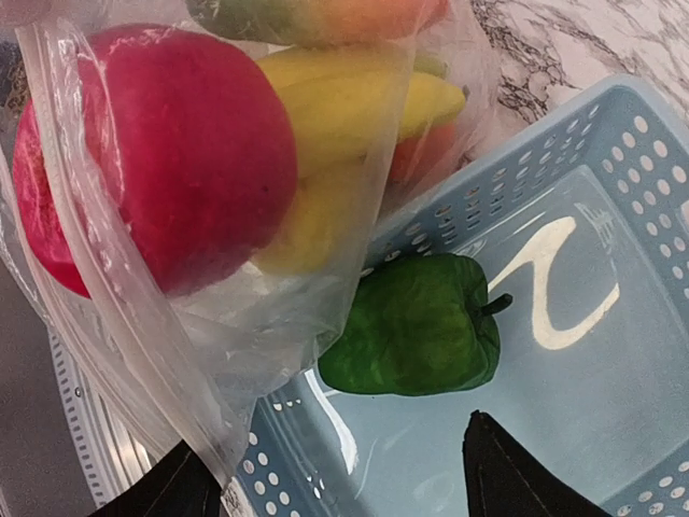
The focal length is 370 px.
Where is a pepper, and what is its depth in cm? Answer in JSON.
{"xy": [420, 336], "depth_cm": 14.6}
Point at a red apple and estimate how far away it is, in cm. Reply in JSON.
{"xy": [190, 139], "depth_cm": 6.9}
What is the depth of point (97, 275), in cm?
5.9
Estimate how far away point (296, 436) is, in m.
0.222
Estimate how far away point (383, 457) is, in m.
0.203
